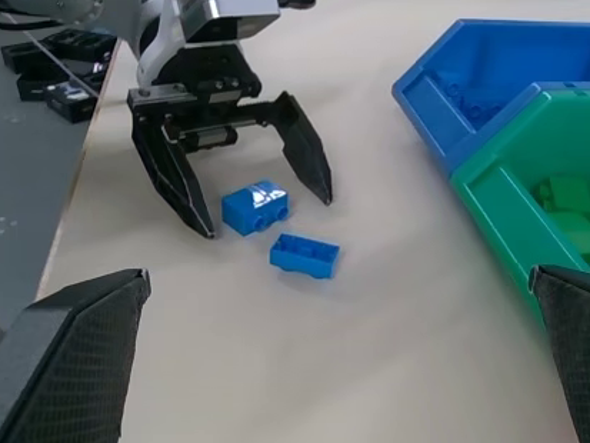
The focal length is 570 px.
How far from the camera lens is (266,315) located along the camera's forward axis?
25.3cm

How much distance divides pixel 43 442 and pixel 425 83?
0.344 meters

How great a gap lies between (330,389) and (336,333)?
0.030m

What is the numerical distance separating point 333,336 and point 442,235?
9.4cm

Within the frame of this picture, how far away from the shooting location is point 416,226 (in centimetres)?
30.5

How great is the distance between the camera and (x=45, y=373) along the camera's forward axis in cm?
6.5

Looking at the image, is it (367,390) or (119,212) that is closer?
(367,390)

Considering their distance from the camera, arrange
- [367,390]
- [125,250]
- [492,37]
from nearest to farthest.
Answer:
[367,390], [125,250], [492,37]

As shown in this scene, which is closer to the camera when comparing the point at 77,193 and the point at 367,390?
the point at 367,390

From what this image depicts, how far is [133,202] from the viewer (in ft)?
1.028

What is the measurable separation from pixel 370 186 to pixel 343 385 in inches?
5.78

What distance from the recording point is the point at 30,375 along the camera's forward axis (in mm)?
64

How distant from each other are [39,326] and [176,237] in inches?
8.77

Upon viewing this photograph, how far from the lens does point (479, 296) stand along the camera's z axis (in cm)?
26.1

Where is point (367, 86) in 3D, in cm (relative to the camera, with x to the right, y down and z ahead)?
(5.9, -10.9, 46.0)

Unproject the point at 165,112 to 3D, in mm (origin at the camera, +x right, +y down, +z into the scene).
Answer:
(-69, -59, 308)

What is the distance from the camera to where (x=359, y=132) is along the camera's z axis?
0.393 m

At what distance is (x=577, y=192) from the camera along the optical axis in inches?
11.04

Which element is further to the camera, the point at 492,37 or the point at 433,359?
the point at 492,37

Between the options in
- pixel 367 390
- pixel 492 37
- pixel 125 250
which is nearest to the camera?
pixel 367 390

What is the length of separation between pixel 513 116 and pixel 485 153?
23mm

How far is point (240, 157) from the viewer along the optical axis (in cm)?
35.5

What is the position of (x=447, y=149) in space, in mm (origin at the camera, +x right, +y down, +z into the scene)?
(86, -40, 314)
